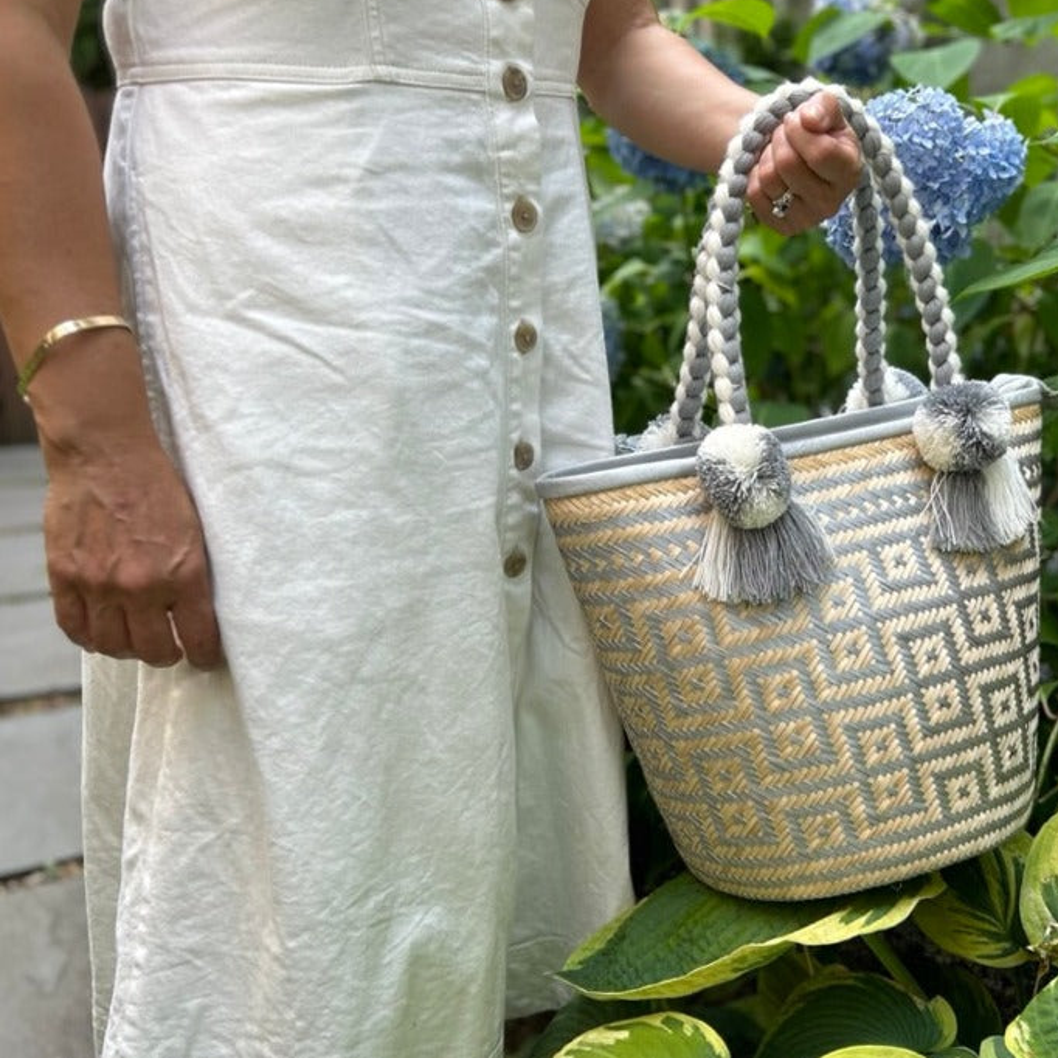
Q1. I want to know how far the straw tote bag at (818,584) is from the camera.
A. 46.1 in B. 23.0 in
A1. A. 46.1 in

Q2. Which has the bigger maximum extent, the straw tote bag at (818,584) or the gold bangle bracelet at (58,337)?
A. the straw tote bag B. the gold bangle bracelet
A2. A. the straw tote bag

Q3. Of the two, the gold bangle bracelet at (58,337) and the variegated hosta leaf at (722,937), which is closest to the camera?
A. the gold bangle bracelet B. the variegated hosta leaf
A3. A. the gold bangle bracelet

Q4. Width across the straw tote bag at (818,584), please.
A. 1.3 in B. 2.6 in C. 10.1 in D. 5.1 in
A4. C. 10.1 in

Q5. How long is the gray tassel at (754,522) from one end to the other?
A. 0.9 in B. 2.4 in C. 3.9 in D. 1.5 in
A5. C. 3.9 in

